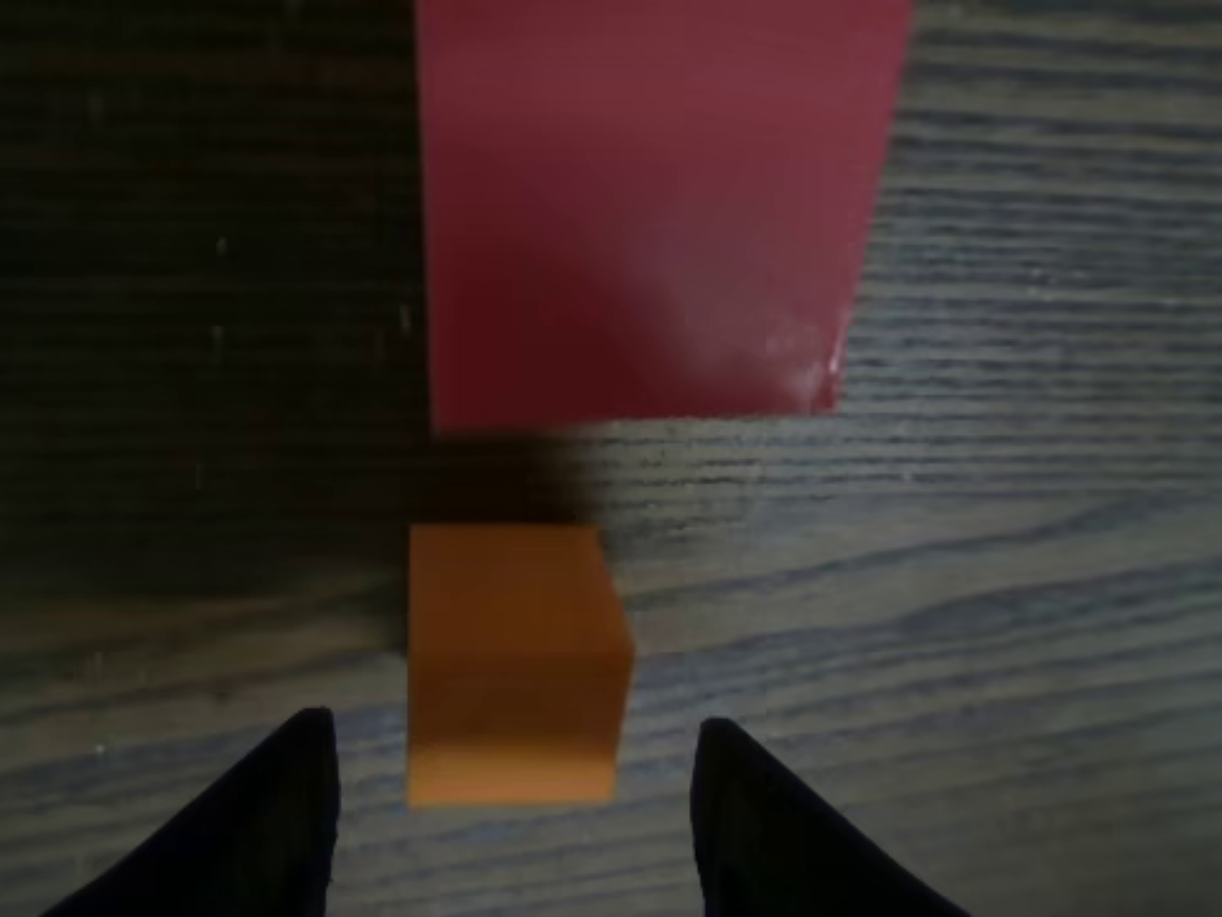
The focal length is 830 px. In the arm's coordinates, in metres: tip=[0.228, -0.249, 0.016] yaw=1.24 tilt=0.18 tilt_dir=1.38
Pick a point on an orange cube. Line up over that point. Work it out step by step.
Orange cube: at (510, 666)
Going straight down, the gripper lands at: (506, 765)
Error right in the image ≈ 0.000 m
Error up in the image ≈ 0.015 m
Image right, in the arm's axes = (cos(yaw), sin(yaw)) = (cos(1.24), sin(1.24)) = (0.325, 0.946)
Image up, in the arm's axes = (-sin(yaw), cos(yaw)) = (-0.946, 0.325)
Move = error right * image right + error up * image up = 0.000 * (0.325, 0.946) + 0.015 * (-0.946, 0.325) = (-0.014, 0.005) m
New position = tip + move = (0.228, -0.249) + (-0.014, 0.005) = (0.214, -0.244) m
Distance to move = sqrt((-0.014)^2 + 0.005^2) = 0.015 m
Already lined up (within 0.02 m)? 0.015 < 0.02, so yes
